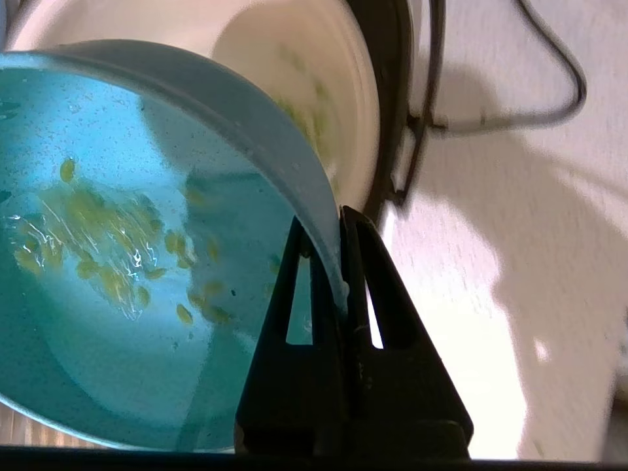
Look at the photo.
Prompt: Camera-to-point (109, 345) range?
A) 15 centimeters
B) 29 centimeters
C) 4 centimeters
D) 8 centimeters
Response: A) 15 centimeters

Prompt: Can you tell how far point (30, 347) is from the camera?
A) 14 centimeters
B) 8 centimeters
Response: A) 14 centimeters

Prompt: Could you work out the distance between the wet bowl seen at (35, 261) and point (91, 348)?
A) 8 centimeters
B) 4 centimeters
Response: B) 4 centimeters

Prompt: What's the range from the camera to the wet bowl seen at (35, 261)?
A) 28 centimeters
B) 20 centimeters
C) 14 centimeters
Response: C) 14 centimeters

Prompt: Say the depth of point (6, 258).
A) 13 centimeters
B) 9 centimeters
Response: A) 13 centimeters

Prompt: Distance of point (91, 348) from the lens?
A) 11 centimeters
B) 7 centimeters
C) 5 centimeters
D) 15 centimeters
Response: D) 15 centimeters

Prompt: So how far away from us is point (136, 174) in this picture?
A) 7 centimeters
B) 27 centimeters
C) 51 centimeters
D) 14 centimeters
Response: D) 14 centimeters

